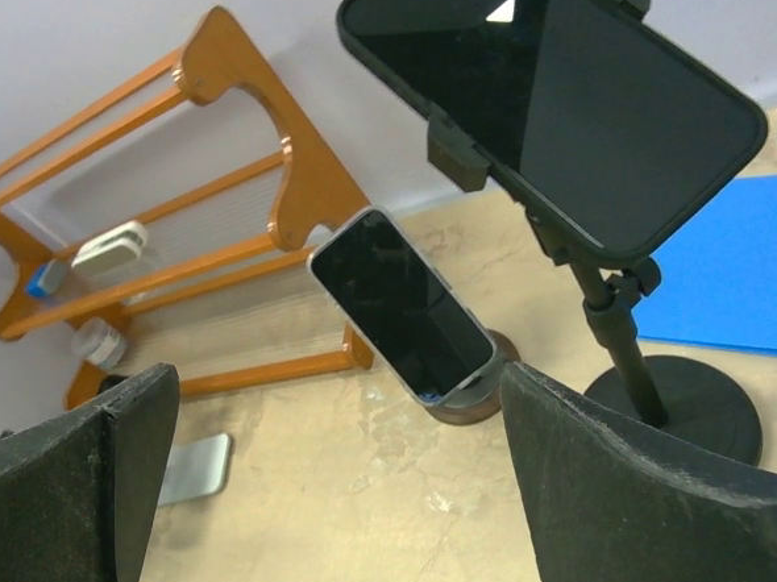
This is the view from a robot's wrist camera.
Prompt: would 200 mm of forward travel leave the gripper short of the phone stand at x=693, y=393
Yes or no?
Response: no

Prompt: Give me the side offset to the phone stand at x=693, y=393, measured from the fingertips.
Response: right: 231 mm

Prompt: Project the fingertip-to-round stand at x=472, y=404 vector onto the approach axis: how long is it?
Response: 154 mm

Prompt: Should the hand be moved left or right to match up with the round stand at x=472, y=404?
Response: right

